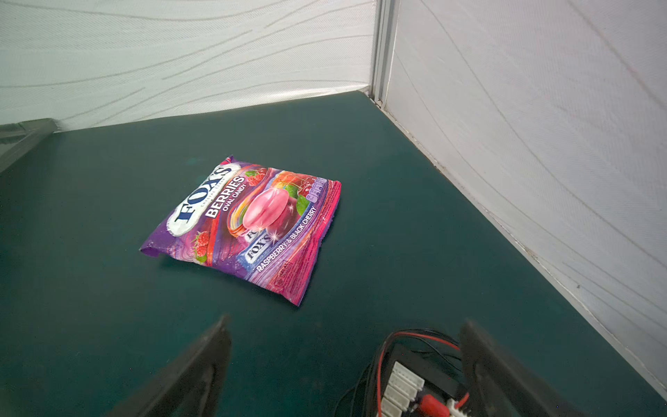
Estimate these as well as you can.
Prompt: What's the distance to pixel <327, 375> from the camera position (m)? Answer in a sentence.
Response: From the lens, pixel <327, 375> is about 0.167 meters away.

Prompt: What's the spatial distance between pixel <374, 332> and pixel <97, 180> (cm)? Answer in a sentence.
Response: The segment joining pixel <374, 332> and pixel <97, 180> has a length of 36.0 centimeters.

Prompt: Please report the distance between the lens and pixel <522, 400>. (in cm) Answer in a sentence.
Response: Along the camera's viewing axis, pixel <522, 400> is 6.3 centimeters out.

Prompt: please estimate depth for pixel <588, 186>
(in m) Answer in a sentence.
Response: Looking through the camera, pixel <588, 186> is about 0.221 meters away.

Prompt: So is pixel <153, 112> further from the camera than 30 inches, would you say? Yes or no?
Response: No

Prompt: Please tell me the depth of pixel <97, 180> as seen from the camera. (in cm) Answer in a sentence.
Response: The distance from the camera to pixel <97, 180> is 28.5 centimeters.

